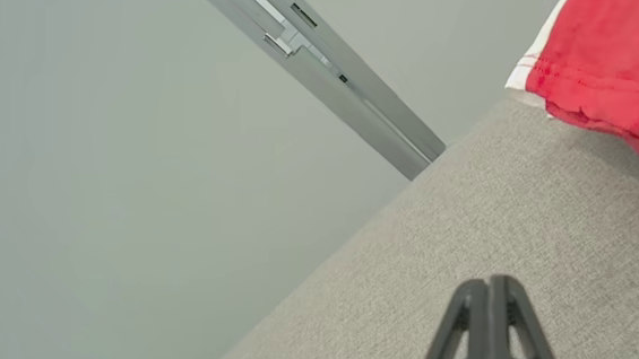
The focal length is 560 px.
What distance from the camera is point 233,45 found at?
28.80 inches

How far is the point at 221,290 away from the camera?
2.862 feet

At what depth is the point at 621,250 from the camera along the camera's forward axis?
206mm

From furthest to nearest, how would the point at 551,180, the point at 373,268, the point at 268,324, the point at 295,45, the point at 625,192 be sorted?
the point at 295,45 → the point at 268,324 → the point at 373,268 → the point at 551,180 → the point at 625,192

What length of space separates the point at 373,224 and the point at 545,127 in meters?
0.174

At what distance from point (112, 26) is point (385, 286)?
20.52 inches

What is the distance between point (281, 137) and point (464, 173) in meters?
0.429

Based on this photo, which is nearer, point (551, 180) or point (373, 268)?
point (551, 180)

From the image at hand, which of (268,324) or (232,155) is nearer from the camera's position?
(268,324)

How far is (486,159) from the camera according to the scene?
361mm

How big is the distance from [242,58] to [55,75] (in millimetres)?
212

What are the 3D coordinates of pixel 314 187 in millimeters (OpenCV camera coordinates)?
(-4, 13, 801)

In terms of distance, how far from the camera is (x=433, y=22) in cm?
70.5

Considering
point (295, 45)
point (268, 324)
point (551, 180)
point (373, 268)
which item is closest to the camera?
point (551, 180)

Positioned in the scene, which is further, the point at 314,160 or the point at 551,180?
the point at 314,160

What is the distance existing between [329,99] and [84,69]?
0.923 feet

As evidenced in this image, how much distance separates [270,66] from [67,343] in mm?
528

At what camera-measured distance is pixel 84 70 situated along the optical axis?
75.1 centimetres

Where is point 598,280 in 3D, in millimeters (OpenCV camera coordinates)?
(111, 40, 205)

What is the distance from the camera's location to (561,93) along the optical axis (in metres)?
0.242

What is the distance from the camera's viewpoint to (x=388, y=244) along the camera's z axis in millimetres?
387

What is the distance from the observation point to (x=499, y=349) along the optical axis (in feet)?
0.255

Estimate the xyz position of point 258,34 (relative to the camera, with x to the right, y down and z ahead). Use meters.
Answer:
(-0.067, -0.170, 0.724)
